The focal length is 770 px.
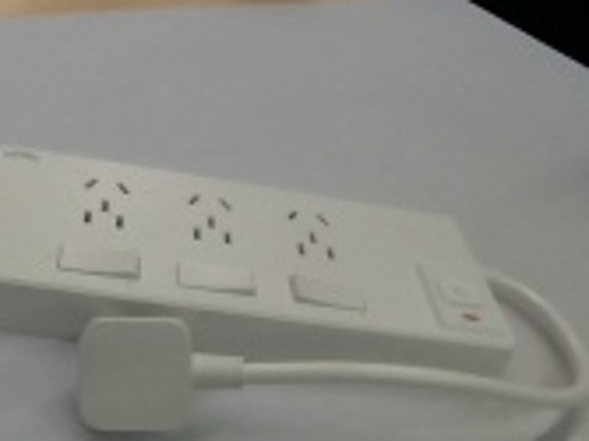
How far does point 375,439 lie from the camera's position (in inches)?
11.04

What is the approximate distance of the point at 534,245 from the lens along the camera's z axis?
426 millimetres

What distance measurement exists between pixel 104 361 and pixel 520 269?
23.8 cm

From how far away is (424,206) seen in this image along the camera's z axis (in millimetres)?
426

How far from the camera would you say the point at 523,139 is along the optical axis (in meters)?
0.534

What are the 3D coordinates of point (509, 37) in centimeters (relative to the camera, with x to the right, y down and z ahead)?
(18.6, -16.2, 70.6)

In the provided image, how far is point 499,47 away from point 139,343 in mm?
523

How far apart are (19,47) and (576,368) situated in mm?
342

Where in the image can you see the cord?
(432, 379)

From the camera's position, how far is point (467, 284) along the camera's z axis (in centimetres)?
33.0

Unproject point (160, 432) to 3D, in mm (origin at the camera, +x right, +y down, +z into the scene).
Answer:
(-45, 71, 253)

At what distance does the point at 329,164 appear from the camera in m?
0.434

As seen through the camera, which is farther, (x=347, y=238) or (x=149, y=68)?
(x=149, y=68)

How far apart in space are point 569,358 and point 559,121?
279 millimetres

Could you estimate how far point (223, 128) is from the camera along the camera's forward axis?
433 mm

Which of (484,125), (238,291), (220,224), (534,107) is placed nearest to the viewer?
(238,291)

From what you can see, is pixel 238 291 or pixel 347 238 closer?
pixel 238 291

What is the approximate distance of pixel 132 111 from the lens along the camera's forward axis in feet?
1.374
